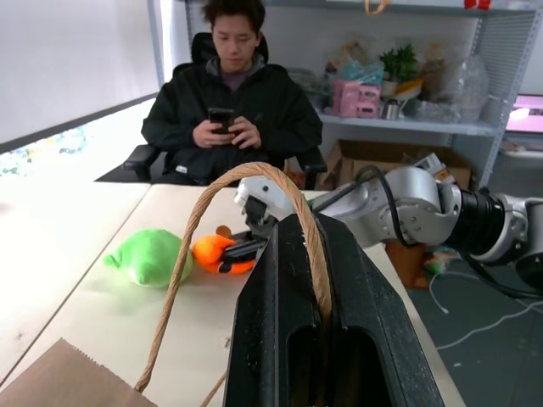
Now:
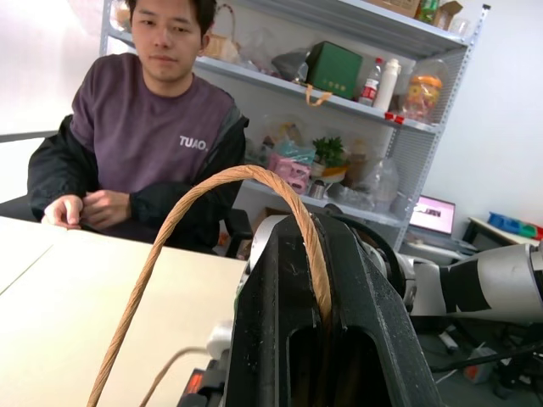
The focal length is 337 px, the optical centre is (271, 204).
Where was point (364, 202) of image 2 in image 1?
[447, 114]
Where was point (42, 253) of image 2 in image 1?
[133, 209]
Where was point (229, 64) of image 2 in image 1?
out of view
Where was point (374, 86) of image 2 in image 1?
out of view
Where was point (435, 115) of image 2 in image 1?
out of view
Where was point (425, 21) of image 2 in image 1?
out of view
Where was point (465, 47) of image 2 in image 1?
out of view
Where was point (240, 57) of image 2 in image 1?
out of view
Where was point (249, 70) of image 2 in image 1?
out of view
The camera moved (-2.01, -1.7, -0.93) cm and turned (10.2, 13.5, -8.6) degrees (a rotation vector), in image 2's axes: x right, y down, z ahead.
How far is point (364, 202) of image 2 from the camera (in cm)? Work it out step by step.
Match in image 1: (447, 114)
Lens distortion: small
Without the rotation = (447, 114) rotated by (-10.2, -13.5, 8.6) degrees = (358, 200)
Parallax in x = 358 - 364 = -6 px, too small to triangulate
Estimated depth ≈ 164.2 cm
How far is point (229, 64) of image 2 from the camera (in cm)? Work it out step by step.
Match in image 1: out of view, so can't triangulate
Estimated depth ≈ 134.3 cm
